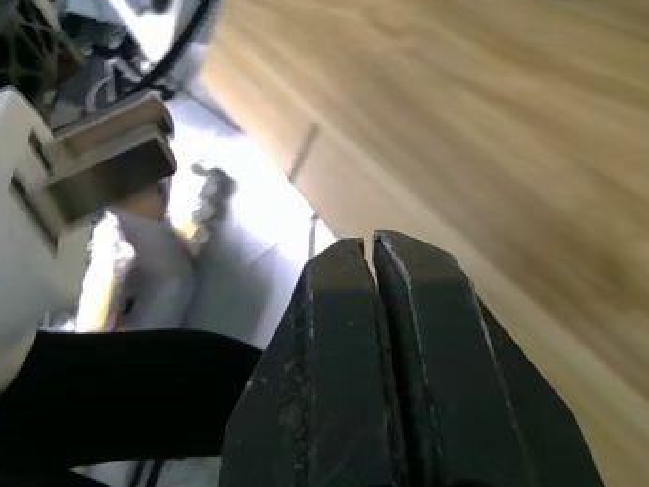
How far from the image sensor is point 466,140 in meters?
0.333

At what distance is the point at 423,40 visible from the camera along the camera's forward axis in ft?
1.220

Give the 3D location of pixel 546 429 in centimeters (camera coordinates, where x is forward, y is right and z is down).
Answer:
(6.6, 1.9, 1.6)

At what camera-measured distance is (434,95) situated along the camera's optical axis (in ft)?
1.175

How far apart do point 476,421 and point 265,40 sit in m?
0.510

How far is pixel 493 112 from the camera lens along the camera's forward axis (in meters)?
0.321

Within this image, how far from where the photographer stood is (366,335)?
0.237ft

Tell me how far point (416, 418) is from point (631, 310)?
0.210m

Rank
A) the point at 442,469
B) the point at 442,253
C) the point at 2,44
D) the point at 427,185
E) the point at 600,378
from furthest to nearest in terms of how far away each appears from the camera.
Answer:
the point at 427,185
the point at 600,378
the point at 2,44
the point at 442,253
the point at 442,469

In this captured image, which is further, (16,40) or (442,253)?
(16,40)

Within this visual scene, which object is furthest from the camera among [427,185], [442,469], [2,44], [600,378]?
[427,185]

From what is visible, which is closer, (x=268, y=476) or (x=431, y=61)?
(x=268, y=476)

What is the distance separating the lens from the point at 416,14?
381 mm

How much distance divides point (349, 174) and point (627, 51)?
0.181 metres

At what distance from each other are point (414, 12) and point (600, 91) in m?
0.140

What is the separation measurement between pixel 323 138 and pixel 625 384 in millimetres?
246

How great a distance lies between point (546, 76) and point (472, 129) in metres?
0.045

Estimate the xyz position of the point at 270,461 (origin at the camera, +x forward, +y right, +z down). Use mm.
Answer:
(63, -5, 18)

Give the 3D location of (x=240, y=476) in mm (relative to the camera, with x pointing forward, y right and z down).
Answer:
(63, -7, 19)

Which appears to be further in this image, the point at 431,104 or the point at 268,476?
the point at 431,104

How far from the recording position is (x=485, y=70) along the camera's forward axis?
33.0 cm

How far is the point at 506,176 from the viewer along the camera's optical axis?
309mm

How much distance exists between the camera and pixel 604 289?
0.263m
